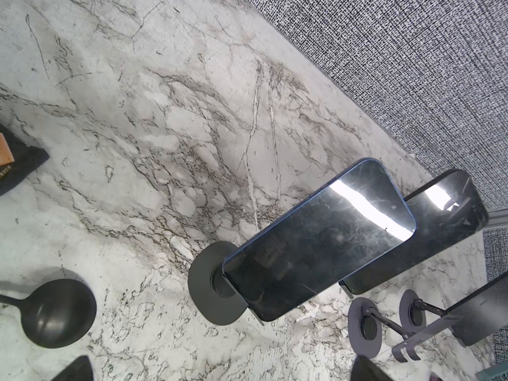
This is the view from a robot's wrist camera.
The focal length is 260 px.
the phone seen at (353, 221) major axis length = 141 millimeters
the phone seen at (353, 221) est. width = 67 millimeters
the black spoon camera depth = 195 millimeters
